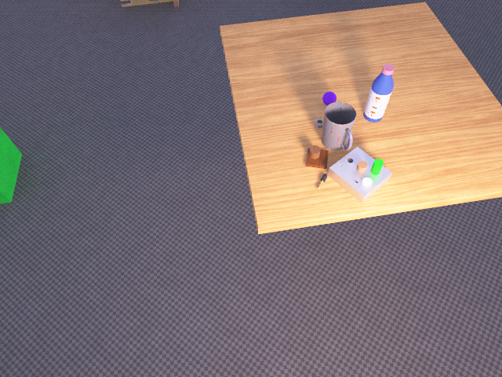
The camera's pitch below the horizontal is 56 deg.
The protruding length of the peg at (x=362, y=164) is 2 cm.
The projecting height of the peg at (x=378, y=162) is 4 cm.
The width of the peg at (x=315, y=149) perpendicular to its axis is 3 cm.
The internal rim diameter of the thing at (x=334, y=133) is 8 cm.
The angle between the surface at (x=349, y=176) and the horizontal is 1 deg.
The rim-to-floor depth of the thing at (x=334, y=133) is 11 cm.
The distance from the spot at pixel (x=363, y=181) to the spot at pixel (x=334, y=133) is 15 cm.
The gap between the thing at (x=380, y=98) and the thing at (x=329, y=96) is 9 cm.
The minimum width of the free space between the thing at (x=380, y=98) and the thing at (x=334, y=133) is 9 cm.
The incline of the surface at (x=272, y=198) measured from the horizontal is 0 deg.
